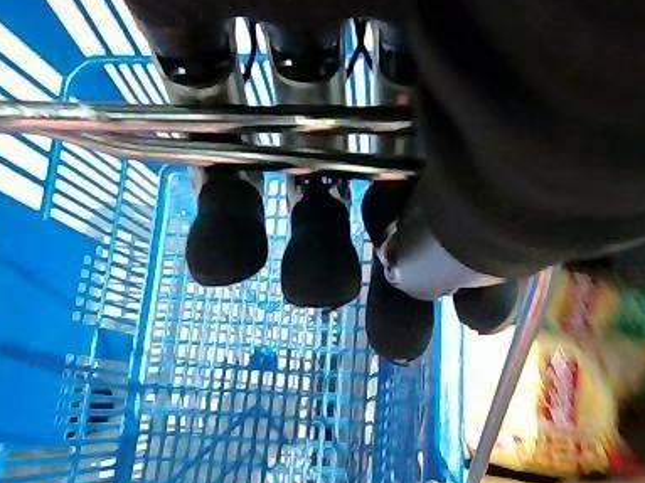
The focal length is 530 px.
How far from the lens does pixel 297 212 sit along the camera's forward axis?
146mm

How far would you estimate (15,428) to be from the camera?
30.4cm

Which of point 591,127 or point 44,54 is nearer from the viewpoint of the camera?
point 591,127

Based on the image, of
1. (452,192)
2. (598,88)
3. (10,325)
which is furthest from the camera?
(10,325)

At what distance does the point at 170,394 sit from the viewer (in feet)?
1.460

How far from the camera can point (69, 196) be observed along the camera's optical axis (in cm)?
35.8

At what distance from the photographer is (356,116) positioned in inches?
4.44

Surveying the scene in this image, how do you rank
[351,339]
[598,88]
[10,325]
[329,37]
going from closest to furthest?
[598,88]
[329,37]
[10,325]
[351,339]

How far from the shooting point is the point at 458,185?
72mm

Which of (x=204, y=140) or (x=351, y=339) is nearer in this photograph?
(x=204, y=140)

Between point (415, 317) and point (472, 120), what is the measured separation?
6.8 centimetres

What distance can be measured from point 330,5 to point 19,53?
306 millimetres

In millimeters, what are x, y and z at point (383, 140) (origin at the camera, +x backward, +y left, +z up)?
(-127, -14, 23)

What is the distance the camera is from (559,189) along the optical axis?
6.3 cm

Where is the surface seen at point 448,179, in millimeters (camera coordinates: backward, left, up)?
(-73, -17, 8)

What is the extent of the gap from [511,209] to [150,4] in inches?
2.35

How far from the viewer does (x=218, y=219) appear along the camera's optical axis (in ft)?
0.422

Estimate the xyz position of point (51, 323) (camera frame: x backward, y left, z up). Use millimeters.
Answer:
(-338, 176, -54)

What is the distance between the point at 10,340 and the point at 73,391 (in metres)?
0.077

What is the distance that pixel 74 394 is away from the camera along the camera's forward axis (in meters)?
0.365

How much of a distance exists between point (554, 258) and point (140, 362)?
16.99 inches

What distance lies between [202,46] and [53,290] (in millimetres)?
289

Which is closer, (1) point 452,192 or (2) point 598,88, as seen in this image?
(2) point 598,88
